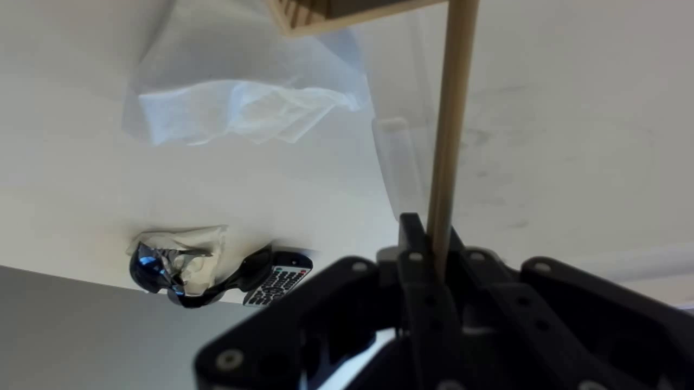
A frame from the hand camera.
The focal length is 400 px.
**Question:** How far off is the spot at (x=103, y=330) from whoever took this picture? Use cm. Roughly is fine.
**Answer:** 143 centimeters

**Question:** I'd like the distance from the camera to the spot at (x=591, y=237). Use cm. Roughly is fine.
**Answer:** 20 centimeters

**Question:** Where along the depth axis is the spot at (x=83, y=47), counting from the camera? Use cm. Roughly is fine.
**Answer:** 22 centimeters

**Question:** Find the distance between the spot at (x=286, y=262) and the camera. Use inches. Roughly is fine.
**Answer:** 19 inches

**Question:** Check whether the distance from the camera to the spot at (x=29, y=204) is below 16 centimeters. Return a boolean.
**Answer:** false

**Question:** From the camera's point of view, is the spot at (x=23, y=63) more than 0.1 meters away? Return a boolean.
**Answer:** true

